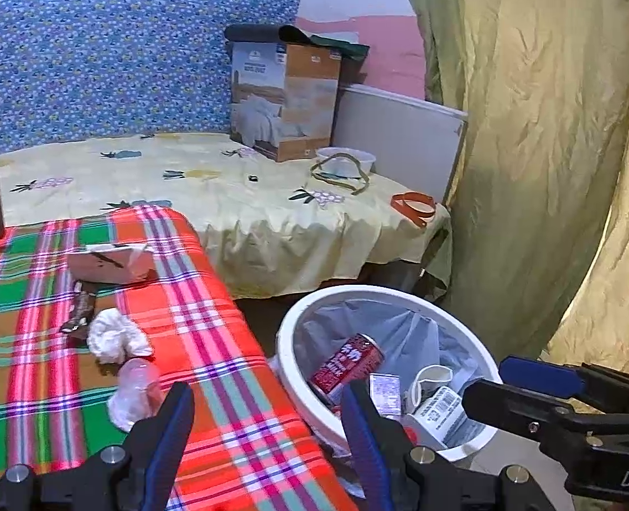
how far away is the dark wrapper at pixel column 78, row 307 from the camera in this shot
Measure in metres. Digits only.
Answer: 0.255
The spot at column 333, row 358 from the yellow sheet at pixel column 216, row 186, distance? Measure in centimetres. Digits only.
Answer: 63.7
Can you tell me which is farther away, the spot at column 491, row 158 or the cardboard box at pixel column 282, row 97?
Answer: cardboard box at pixel column 282, row 97
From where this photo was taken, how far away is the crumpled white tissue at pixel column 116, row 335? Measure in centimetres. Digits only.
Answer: 21.2
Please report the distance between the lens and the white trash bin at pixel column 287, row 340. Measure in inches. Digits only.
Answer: 11.6
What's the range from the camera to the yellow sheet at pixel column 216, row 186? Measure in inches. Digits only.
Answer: 33.9
